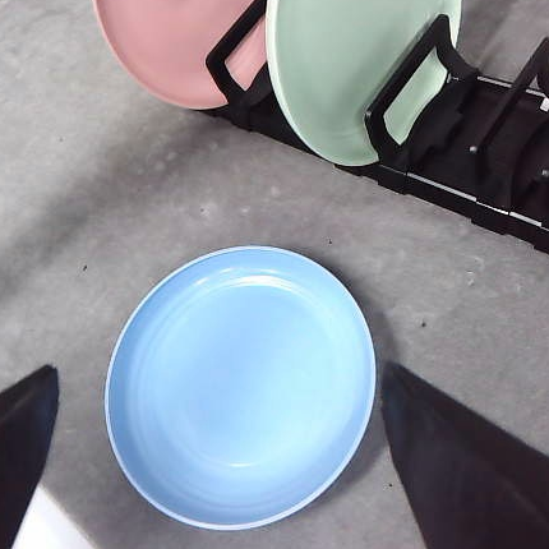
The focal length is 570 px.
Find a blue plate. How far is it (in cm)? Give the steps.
Position in the image: (239, 393)
Endpoints: (240, 248), (240, 529)
Apparent size = 529 − 248 = 281 px
True size ≈ 19.2 cm
Distance = focal length × true size / apparent size = 570 × 19.2 / 281 = 38.9 cm
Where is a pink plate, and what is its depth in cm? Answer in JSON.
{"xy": [165, 10], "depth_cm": 51.8}
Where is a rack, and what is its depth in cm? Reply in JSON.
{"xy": [517, 156], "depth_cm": 40.3}
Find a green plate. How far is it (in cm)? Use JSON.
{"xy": [353, 3], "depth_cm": 41.5}
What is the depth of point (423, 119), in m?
0.453
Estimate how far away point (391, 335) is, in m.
0.402
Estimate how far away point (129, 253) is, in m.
0.524
